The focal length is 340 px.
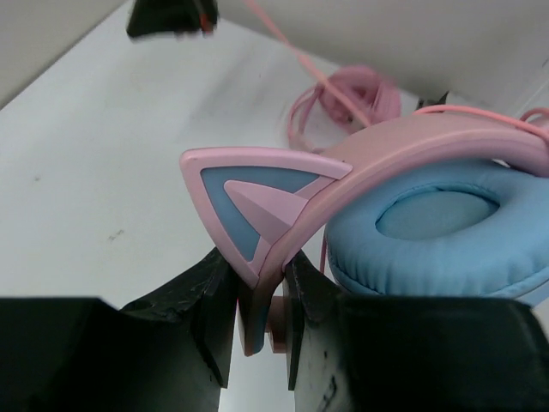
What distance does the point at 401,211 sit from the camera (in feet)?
0.41

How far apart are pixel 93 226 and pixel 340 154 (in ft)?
1.65

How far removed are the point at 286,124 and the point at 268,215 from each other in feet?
1.89

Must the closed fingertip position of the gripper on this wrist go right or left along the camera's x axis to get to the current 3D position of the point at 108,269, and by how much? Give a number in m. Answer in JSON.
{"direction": "left", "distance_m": 0.237}

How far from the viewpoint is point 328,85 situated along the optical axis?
2.029ft

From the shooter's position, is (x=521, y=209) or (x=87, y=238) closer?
(x=521, y=209)

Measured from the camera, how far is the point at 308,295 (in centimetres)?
8.5

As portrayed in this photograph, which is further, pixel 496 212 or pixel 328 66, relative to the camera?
pixel 328 66

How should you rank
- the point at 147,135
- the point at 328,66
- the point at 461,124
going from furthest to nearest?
the point at 328,66 → the point at 147,135 → the point at 461,124

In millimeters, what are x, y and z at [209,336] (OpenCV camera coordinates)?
(-17, 33, 87)

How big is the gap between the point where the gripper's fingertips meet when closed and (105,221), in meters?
0.45

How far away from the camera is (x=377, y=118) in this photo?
594 millimetres

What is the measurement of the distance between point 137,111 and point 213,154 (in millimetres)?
603

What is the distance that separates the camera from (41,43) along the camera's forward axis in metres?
0.61

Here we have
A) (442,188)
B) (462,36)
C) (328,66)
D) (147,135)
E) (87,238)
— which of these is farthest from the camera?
(328,66)

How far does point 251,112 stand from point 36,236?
0.42m

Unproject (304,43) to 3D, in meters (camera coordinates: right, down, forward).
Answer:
(0.072, -0.392, 0.793)

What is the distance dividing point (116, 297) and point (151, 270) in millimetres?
59

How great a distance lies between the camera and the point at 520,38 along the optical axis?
610 millimetres

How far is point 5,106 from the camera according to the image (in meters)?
0.59

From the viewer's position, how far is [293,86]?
0.71 metres

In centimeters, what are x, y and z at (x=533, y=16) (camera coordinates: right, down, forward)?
(44.7, -33.2, 57.8)

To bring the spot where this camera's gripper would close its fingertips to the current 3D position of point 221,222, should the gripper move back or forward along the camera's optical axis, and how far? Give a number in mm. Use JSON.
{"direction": "back", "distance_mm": 45}

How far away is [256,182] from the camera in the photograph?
0.10 m

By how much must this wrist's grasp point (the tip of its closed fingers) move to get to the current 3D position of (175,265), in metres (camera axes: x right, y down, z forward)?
(-0.143, 0.068, 0.355)

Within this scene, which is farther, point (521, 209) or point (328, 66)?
point (328, 66)

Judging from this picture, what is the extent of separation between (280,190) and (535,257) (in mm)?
80
